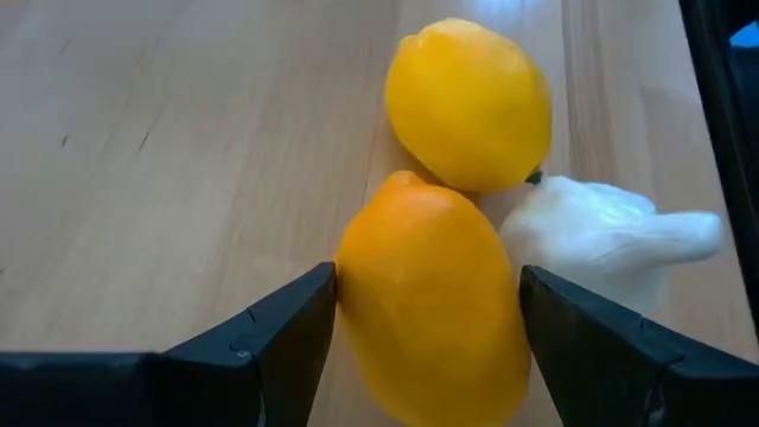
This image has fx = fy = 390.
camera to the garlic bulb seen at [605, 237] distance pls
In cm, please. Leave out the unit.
11.3

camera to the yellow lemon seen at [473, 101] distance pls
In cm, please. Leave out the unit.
12.3

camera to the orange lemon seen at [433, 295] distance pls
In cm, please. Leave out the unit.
9.5

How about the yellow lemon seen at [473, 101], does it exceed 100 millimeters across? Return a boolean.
False

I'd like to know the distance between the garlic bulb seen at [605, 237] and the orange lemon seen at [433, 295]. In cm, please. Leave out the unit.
5.8

